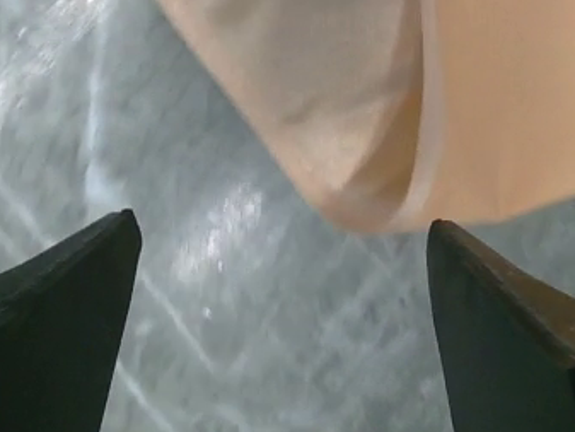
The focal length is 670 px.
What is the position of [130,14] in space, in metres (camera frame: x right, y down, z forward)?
(-0.048, -0.062, 0.203)

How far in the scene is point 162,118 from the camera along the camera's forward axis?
0.217 metres

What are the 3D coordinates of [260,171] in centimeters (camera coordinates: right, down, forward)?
(-0.9, -1.5, 22.7)

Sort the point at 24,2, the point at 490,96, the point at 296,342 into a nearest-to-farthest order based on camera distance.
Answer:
the point at 24,2, the point at 490,96, the point at 296,342

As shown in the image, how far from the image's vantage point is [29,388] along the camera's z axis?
97mm

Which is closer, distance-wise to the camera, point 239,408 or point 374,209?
point 374,209

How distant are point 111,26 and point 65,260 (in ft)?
0.371

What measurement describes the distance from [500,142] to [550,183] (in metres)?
0.026

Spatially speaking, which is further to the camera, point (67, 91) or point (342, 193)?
point (342, 193)

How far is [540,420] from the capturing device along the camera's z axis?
7.8 cm

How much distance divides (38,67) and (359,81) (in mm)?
102

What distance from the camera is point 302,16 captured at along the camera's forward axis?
0.206 m

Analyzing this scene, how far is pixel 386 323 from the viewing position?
257mm

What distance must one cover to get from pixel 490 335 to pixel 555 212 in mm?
160

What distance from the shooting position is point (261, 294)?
0.814ft

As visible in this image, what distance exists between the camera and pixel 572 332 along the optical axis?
0.085 m

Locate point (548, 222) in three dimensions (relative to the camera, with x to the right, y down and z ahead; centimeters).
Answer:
(9.6, 0.2, 24.3)

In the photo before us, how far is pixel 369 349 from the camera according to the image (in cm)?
26.2

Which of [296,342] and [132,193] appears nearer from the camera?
[132,193]

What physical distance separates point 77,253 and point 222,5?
113mm

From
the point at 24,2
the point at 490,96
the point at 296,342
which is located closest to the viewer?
the point at 24,2

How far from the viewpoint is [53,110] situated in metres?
0.214

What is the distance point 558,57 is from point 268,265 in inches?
4.83
